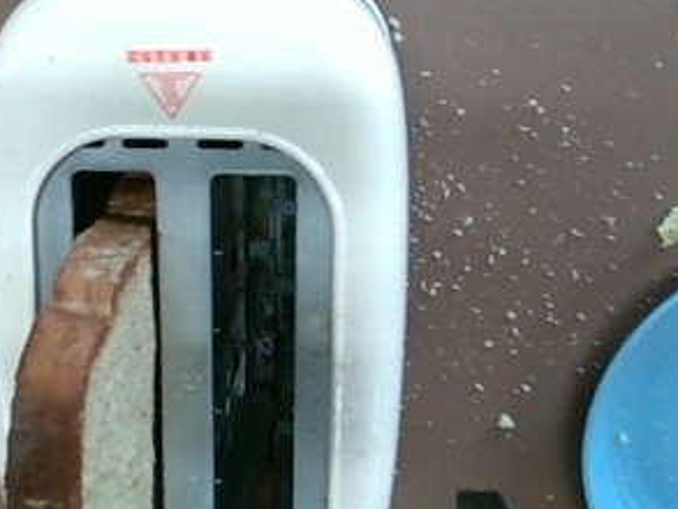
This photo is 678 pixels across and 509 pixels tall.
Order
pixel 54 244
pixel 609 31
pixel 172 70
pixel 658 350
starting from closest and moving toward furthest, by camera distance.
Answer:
pixel 172 70
pixel 54 244
pixel 609 31
pixel 658 350

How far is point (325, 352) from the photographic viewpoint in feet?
0.881

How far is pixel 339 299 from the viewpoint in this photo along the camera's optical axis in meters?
0.262

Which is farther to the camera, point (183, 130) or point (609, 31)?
point (609, 31)

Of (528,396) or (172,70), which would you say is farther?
(528,396)

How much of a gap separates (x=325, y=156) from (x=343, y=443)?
8.7 cm

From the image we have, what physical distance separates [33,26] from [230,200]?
0.076 metres

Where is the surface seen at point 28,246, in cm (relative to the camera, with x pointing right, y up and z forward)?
(-9.2, 0.2, 25.9)

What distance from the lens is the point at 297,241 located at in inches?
10.28

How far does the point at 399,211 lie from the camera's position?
0.872ft

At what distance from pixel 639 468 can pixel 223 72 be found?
31.2 cm

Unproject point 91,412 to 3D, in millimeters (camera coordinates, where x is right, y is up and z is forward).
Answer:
(-59, -37, 210)

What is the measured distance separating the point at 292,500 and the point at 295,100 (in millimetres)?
133

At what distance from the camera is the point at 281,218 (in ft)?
0.870

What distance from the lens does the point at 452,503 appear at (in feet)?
1.528

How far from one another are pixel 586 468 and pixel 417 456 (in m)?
0.079

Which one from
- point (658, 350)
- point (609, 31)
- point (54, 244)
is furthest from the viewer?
point (658, 350)

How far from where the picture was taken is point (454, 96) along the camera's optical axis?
406 millimetres

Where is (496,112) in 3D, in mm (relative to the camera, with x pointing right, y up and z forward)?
(70, 65, 408)

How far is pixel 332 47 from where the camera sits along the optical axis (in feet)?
0.806

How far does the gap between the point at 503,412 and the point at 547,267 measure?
0.249ft

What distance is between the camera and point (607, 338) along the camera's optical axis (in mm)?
440

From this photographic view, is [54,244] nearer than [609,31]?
Yes
